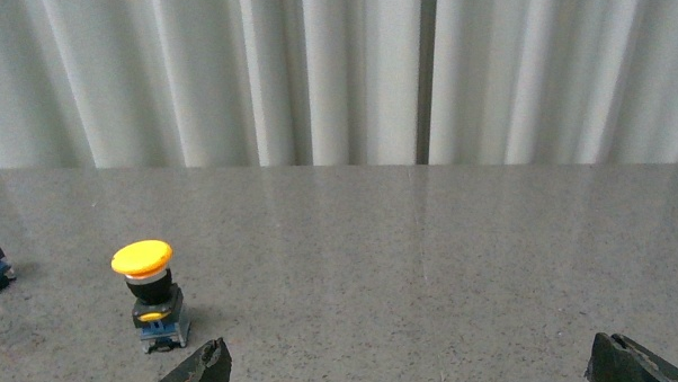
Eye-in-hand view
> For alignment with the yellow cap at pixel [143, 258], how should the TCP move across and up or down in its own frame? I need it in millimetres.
154 millimeters left, then 85 millimeters down
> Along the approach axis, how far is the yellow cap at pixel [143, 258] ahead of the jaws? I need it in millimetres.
Approx. 180 millimeters
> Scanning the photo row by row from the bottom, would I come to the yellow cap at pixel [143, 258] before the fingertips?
No
